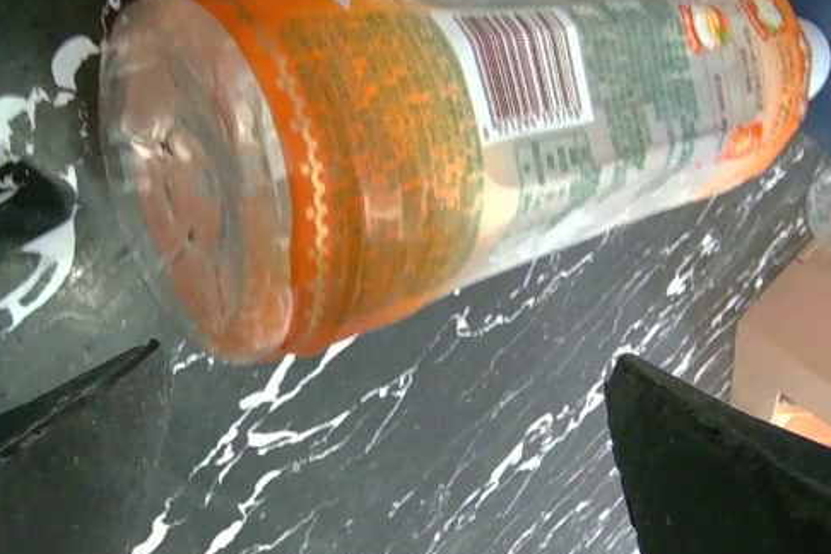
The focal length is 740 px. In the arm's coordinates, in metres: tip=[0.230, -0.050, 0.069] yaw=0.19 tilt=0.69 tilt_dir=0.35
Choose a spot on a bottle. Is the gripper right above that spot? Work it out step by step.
Bottle: pixel (373, 137)
Where the gripper would land: (243, 226)
Error right in the picture ≈ -0.003 m
Error up in the picture ≈ 0.058 m
Picture right, in the arm's axes = (cos(yaw), sin(yaw)) = (cos(0.19), sin(0.19)) = (0.982, 0.189)
Picture up, in the arm's axes = (-sin(yaw), cos(yaw)) = (-0.189, 0.982)
Move = error right × picture right + error up × picture up = -0.003 × (0.982, 0.189) + 0.058 × (-0.189, 0.982) = (-0.014, 0.056) m
New position = tip + move = (0.230, -0.050) + (-0.014, 0.056) = (0.216, 0.006) m
Length of the move = √((-0.014)² + 0.056²) = 0.058 m
Lined up (within 0.02 m)? 0.058 ≥ 0.02, so no
